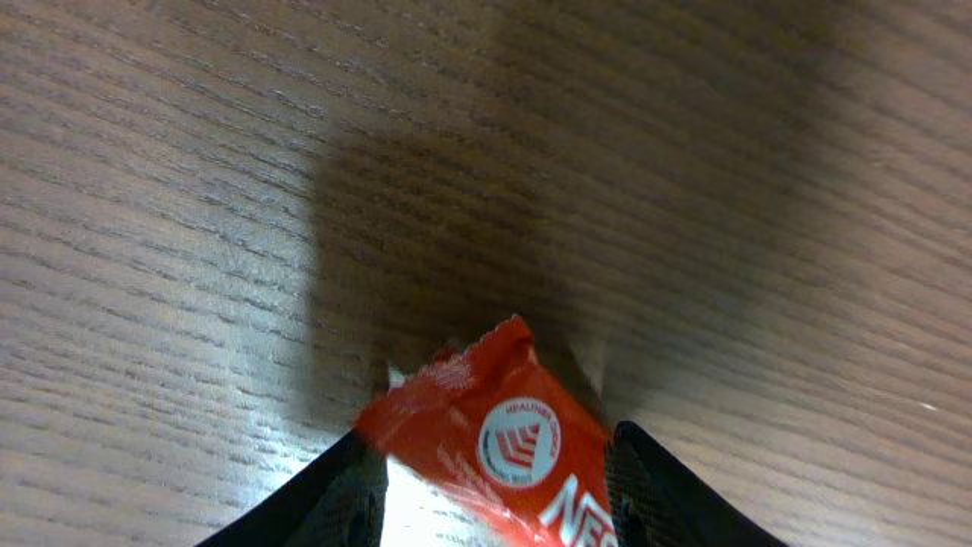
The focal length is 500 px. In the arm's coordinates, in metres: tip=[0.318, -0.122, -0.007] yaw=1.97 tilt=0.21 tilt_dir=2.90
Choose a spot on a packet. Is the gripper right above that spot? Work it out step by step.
Packet: pixel (483, 424)
Where the gripper would land: (484, 448)
Offset right in the picture ~ -0.001 m
Offset up in the picture ~ 0.009 m
Picture right, in the arm's axes = (cos(yaw), sin(yaw)) = (cos(1.97), sin(1.97)) = (-0.389, 0.921)
Picture up, in the arm's axes = (-sin(yaw), cos(yaw)) = (-0.921, -0.389)
Move = offset right * picture right + offset up * picture up = -0.001 * (-0.389, 0.921) + 0.009 * (-0.921, -0.389) = (-0.008, -0.004) m
Goal = tip + move = (0.318, -0.122) + (-0.008, -0.004) = (0.310, -0.126) m
Length of the move = sqrt((-0.008)**2 + (-0.004)**2) = 0.009 m
Lined up (within 0.02 m)? 0.009 < 0.02, so yes
